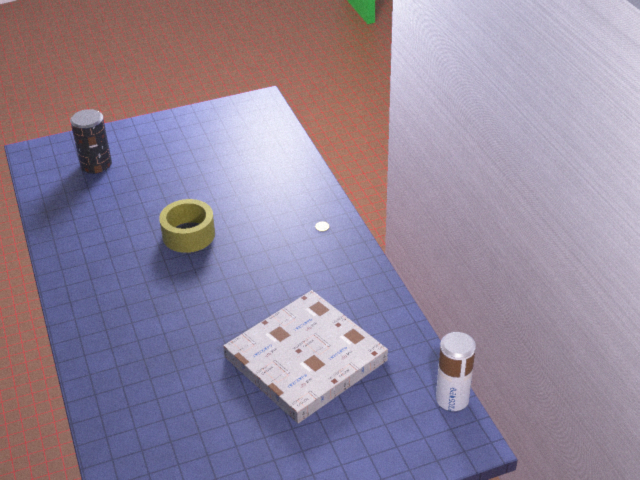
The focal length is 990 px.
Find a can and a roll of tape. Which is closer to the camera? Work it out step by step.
Can: pixel (455, 371), depth ≈ 149.7 cm
Roll of tape: pixel (190, 235), depth ≈ 183.7 cm
Depths: 149.7 < 183.7
Closer: can
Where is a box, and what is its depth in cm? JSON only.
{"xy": [305, 355], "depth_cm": 162.1}
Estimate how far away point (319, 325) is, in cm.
167.2
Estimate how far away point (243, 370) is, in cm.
162.3
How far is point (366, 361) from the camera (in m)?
1.608
